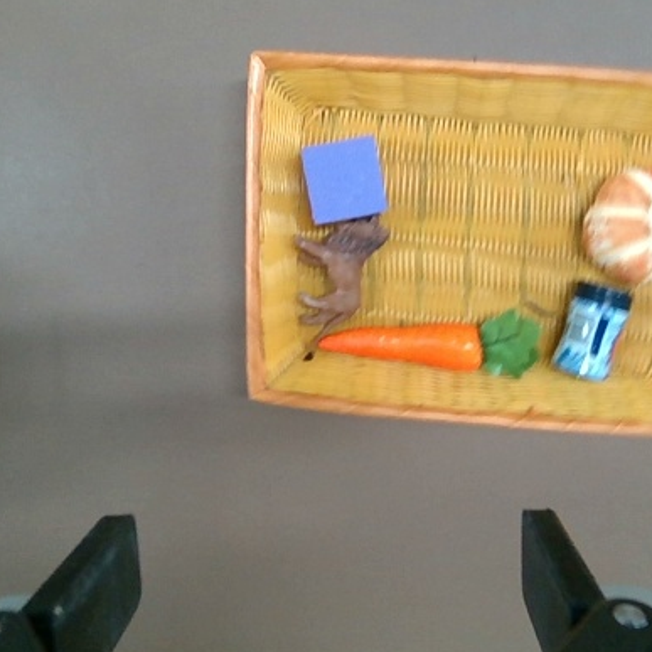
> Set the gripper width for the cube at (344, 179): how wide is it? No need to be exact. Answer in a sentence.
To fit around the cube at (344, 179), the fingers should spread 6 cm.
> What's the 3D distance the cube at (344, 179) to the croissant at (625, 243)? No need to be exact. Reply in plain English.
Straight-line distance, the cube at (344, 179) to the croissant at (625, 243): 23 cm.
